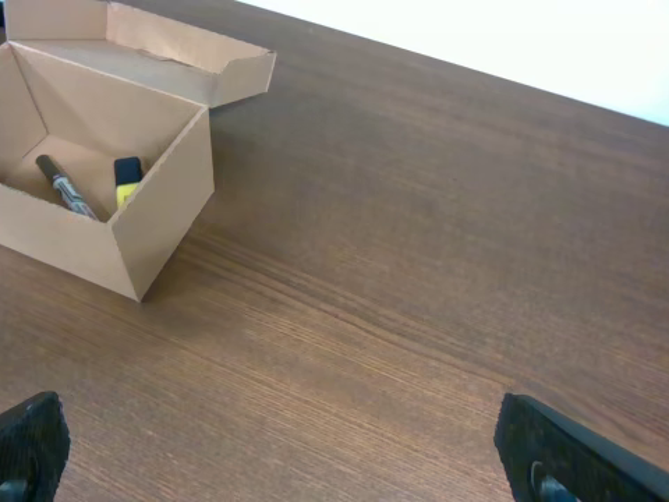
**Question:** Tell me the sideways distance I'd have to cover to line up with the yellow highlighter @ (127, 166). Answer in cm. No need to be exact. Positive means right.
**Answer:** -15

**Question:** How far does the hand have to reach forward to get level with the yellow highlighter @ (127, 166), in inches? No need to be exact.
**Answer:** 14

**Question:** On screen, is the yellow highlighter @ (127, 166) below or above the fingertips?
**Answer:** above

